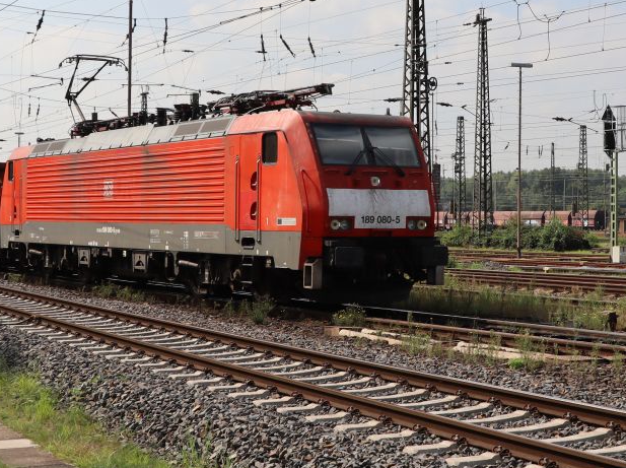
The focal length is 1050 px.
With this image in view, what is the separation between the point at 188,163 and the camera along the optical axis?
65.5ft

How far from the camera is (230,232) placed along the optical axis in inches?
732

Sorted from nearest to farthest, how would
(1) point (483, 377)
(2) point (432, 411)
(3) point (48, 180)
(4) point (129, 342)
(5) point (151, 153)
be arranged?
(2) point (432, 411) < (1) point (483, 377) < (4) point (129, 342) < (5) point (151, 153) < (3) point (48, 180)

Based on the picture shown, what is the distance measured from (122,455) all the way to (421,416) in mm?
2596

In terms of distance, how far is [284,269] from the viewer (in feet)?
60.0

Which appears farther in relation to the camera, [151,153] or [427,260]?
[151,153]

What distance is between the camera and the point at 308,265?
16928mm

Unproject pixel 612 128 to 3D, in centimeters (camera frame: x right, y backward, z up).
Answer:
(1068, -3686, 375)

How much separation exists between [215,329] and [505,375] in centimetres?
583

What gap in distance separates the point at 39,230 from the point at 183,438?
18729mm

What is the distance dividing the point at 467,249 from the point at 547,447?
122 feet

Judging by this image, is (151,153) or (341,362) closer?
(341,362)

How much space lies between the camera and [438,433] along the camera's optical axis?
9169 millimetres

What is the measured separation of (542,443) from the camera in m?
8.27

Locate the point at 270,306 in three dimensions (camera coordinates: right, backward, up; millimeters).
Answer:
(-748, -18690, -1264)

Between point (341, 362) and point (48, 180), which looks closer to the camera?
point (341, 362)

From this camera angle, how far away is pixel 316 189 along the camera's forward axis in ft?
55.3

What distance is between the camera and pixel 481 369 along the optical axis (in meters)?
12.9

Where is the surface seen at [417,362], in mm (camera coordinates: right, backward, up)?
(1332, -13434, -1632)

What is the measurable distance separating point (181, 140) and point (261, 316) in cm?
415

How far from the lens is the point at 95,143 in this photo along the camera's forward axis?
2418cm

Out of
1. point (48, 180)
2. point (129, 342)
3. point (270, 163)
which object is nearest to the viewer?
point (129, 342)

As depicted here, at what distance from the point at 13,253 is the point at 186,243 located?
38.1 feet
